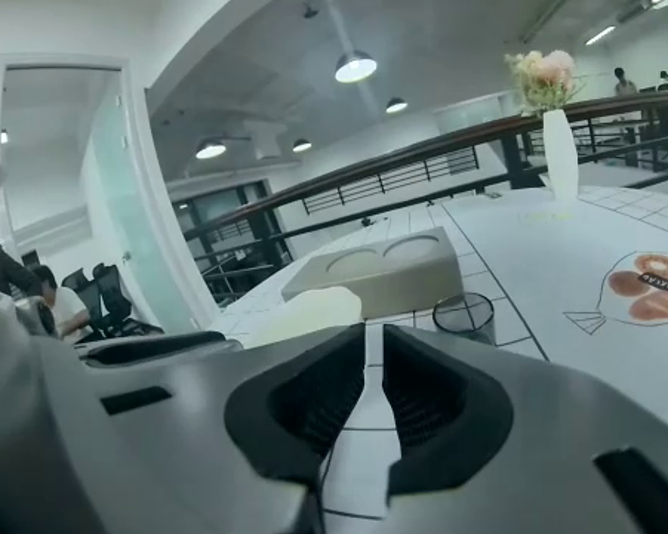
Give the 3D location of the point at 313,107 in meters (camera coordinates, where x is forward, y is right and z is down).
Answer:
(4.286, -0.600, -3.543)

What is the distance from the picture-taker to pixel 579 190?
326 millimetres

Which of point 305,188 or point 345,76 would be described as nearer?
point 305,188

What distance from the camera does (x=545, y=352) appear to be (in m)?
0.142

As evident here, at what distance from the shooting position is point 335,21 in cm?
189.7

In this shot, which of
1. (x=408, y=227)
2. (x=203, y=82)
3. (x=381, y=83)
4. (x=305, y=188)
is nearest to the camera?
(x=408, y=227)

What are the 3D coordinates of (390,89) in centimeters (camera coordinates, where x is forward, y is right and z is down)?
(370.9, 108.4, -375.4)

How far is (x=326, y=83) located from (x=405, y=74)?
1670 millimetres

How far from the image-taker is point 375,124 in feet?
14.943

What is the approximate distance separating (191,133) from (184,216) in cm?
180.6

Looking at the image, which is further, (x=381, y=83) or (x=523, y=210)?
(x=381, y=83)

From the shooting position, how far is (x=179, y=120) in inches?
126.14

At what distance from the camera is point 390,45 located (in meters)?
2.581

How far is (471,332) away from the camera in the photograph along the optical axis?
0.158 m

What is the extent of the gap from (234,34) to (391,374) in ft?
11.583

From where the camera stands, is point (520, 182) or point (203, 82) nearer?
point (520, 182)

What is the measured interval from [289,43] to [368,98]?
7.680ft

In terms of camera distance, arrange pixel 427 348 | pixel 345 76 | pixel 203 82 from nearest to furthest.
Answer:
pixel 427 348, pixel 345 76, pixel 203 82

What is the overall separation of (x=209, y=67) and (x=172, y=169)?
2.314 meters

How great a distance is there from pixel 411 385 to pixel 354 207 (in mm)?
5922

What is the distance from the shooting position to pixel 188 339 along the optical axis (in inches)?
5.87

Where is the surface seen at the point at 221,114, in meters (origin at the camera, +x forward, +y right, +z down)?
(3.537, -2.284, -2.752)

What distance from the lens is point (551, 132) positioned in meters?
0.284
